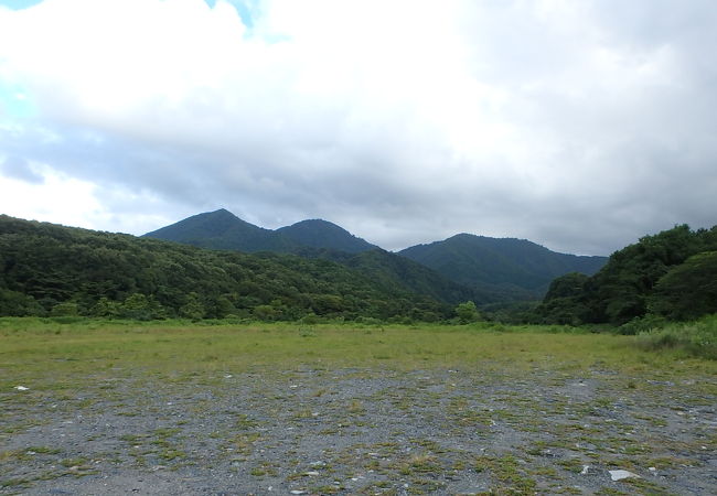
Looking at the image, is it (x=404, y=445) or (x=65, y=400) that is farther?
(x=65, y=400)

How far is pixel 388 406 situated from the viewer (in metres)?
11.0

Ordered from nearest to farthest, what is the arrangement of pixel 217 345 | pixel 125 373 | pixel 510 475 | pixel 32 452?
pixel 510 475, pixel 32 452, pixel 125 373, pixel 217 345

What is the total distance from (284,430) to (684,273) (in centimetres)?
4341

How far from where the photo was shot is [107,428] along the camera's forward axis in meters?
9.13

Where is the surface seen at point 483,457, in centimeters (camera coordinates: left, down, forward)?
(-184, 310, 707)

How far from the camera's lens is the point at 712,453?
7285mm

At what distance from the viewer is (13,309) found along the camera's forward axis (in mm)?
54562

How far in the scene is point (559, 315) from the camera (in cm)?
7806

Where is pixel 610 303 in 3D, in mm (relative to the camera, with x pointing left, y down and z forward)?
(-34452, 7614, 65562)

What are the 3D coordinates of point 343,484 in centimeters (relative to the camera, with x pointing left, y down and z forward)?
(19, 299, 605)

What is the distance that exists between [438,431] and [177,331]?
3038 centimetres

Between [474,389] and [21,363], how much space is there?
16916 millimetres

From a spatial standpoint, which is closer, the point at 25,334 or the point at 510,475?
the point at 510,475

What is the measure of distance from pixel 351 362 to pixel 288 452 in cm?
1233

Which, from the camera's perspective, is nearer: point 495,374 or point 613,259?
point 495,374

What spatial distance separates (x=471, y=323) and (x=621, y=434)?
133ft

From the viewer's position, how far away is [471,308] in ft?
209

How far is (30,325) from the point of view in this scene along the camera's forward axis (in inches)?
1391

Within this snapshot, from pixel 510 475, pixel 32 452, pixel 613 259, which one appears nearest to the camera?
pixel 510 475

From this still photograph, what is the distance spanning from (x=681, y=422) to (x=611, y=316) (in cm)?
6249

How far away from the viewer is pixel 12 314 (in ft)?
173

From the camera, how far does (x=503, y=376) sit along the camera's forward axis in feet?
51.5
